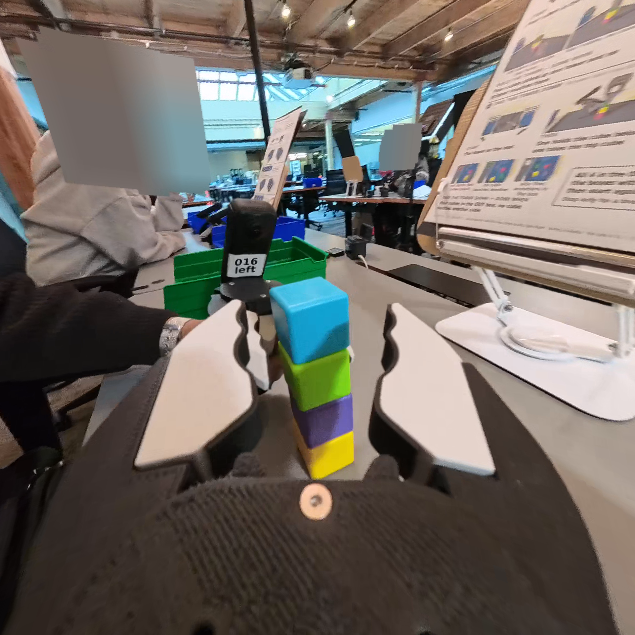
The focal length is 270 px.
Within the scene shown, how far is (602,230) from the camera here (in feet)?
0.733

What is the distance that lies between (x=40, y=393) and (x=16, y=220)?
579.6 centimetres

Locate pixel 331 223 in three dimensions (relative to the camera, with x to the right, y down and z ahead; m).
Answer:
(0.267, -1.739, 4.940)

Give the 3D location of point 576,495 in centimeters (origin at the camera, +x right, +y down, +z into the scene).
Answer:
(20.0, 13.7, 20.5)

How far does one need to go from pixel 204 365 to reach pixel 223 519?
4.8 centimetres

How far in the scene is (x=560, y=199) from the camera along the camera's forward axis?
251 mm

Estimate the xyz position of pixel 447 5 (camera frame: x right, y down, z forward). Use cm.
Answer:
(218.8, -526.5, 449.0)

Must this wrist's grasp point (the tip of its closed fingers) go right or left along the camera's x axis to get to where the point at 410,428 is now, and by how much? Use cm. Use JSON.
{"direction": "right", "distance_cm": 2.4}

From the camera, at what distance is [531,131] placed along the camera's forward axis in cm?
28.3

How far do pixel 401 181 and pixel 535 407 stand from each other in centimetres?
231.4

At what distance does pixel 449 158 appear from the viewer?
0.369 metres

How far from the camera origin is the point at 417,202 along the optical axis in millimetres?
1978

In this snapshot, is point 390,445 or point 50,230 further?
point 50,230

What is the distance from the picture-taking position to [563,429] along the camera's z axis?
0.835 feet

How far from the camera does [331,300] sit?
16.1cm

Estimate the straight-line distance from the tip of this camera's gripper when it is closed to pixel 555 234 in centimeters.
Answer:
25.6

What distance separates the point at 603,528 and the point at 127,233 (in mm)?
1146

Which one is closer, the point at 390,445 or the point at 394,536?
the point at 394,536

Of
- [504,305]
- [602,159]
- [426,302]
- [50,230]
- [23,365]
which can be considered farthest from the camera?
[50,230]

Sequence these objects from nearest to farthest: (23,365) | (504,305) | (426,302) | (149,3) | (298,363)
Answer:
1. (298,363)
2. (23,365)
3. (504,305)
4. (426,302)
5. (149,3)

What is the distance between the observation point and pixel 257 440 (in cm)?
7.8

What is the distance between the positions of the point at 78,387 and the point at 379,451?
6.415 feet

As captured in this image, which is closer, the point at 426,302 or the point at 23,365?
the point at 23,365

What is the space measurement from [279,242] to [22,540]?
0.586 metres

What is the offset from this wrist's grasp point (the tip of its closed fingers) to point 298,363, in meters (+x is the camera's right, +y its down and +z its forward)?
(-0.012, 0.036, 0.025)

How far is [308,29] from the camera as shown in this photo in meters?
4.714

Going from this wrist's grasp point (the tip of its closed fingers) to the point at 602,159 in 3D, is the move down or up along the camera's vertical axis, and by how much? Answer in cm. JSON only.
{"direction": "up", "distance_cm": 12.9}
